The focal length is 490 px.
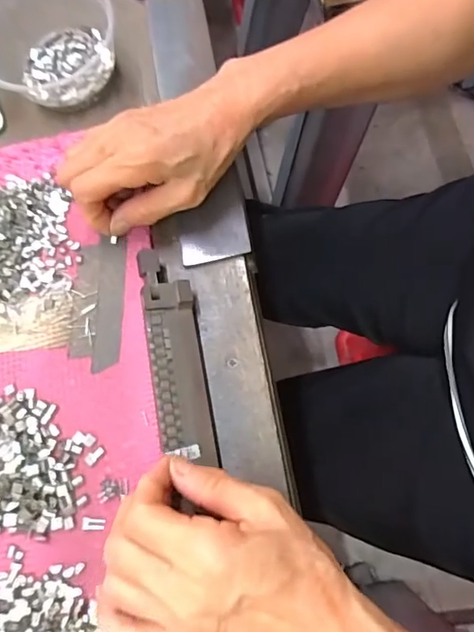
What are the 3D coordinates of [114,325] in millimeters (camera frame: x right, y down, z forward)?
(-82, 5, 347)

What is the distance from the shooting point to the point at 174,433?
0.315 meters

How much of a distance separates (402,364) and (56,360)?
360mm

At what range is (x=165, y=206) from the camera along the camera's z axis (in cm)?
32.8

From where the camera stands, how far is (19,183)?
1.224ft

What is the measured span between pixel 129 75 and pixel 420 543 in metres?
0.501

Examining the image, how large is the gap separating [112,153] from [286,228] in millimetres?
225

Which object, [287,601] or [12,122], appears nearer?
[287,601]

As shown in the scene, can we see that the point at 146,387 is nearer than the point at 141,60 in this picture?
Yes

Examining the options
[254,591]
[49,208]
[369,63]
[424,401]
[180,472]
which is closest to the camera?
[254,591]

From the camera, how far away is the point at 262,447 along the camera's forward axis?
32.5 centimetres

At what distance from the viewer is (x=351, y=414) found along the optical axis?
19.41 inches

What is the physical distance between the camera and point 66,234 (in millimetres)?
363

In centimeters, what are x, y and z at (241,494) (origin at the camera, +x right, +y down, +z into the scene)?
(0.3, 9.4, 27.3)

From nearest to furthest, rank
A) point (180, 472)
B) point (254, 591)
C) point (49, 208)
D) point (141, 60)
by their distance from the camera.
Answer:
1. point (254, 591)
2. point (180, 472)
3. point (49, 208)
4. point (141, 60)

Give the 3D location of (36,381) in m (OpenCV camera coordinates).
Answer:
(-0.131, 0.042, 0.344)

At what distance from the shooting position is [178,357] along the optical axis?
32.8cm

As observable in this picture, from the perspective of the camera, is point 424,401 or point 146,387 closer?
point 146,387

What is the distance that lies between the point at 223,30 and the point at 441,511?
1258mm

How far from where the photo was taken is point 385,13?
308 mm

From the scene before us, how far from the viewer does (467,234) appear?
42.5 centimetres

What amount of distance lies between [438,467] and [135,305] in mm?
305

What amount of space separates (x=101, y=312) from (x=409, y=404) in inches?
11.94
